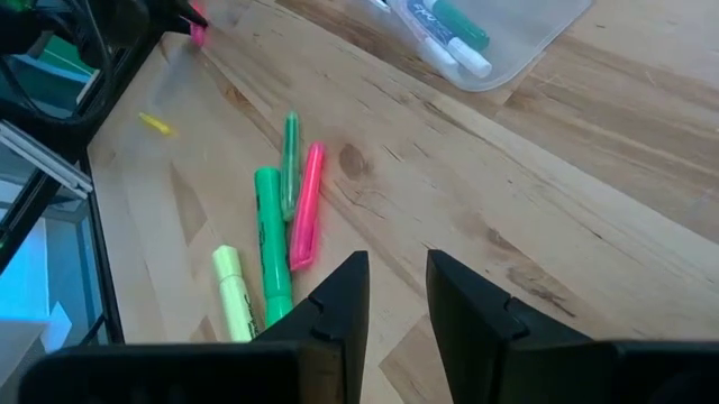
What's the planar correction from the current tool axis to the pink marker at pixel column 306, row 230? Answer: left: 4.8 cm; down: 4.0 cm
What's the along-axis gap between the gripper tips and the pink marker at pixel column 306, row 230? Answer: ~10.9 cm
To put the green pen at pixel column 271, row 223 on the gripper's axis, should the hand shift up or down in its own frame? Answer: down
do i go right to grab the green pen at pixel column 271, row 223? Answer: nope
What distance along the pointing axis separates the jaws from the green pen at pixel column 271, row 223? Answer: ~11.9 cm
